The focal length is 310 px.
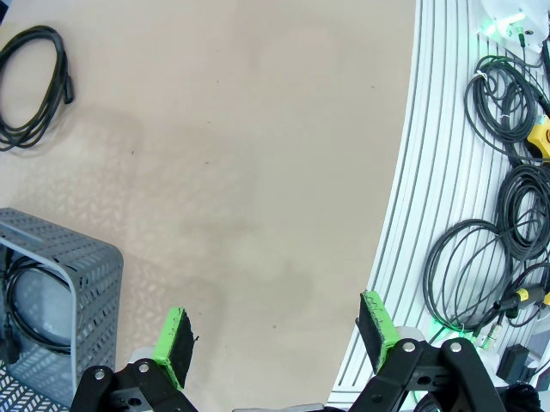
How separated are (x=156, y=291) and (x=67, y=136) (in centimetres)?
21.0

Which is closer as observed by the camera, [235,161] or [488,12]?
[235,161]

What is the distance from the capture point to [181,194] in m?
0.318

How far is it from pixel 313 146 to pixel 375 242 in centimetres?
13.0

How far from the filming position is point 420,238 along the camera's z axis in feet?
1.649

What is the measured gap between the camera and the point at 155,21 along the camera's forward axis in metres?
0.297

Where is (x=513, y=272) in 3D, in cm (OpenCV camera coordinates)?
(51.1, 13.5, 50.9)

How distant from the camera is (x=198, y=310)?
33.0cm

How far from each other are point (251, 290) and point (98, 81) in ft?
0.979

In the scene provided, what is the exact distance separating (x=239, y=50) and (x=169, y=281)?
267mm

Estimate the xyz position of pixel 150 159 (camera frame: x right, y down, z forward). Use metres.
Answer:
(-0.131, -0.053, 0.312)

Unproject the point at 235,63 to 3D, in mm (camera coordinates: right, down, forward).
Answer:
(-41, -158, 311)

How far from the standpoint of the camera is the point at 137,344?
0.328 metres

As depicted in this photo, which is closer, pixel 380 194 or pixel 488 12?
pixel 380 194

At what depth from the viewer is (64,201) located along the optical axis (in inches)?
12.06

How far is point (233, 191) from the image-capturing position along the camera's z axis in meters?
0.322

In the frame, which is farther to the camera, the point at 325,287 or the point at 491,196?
the point at 491,196

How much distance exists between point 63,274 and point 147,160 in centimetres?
15.9

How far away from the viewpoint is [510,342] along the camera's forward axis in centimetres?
57.1

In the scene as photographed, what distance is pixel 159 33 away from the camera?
0.982ft

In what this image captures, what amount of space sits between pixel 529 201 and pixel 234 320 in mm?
641
